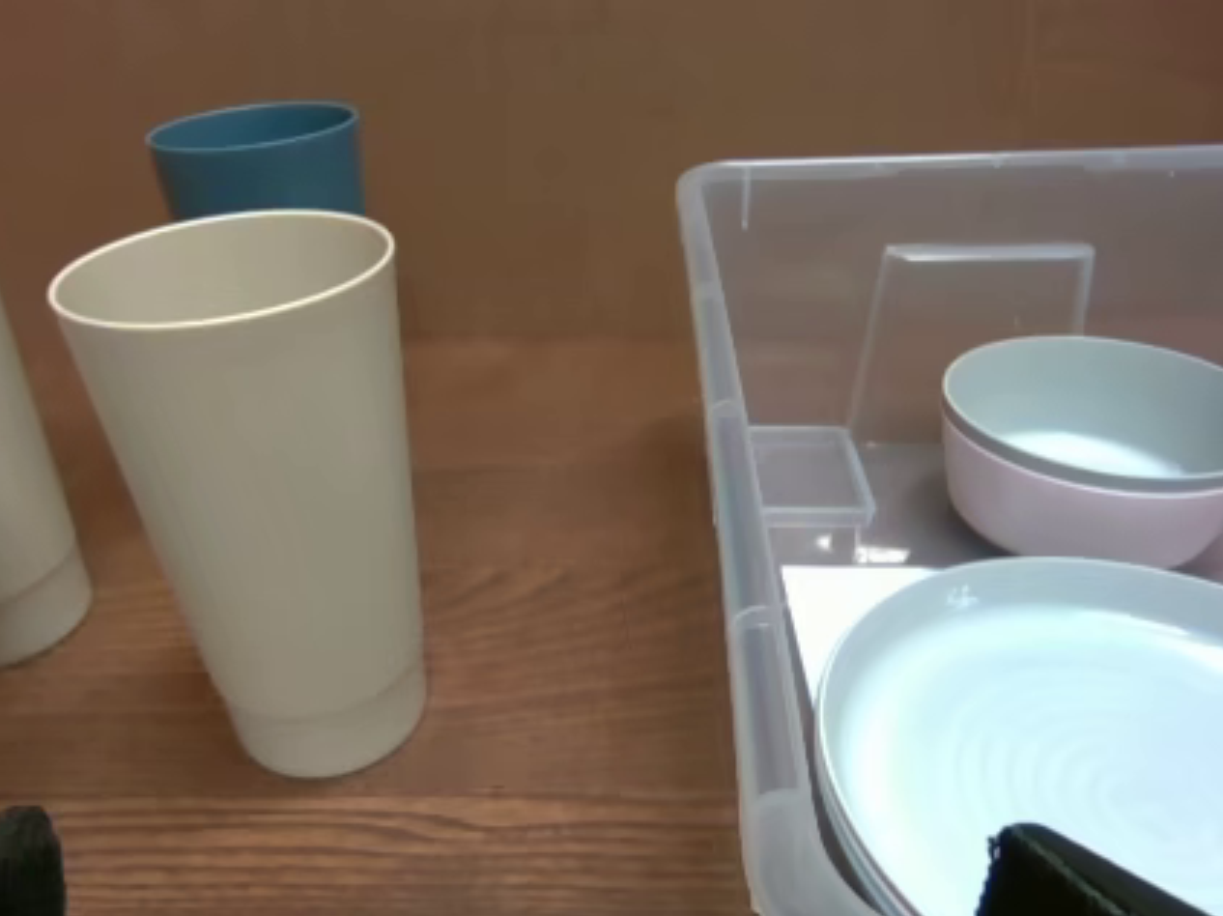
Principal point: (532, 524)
- Measured from the camera, what are the coordinates of the beige cup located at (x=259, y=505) along x right, y down, z forward? Please use centimetres.
= (-7.1, -0.5, 24.5)
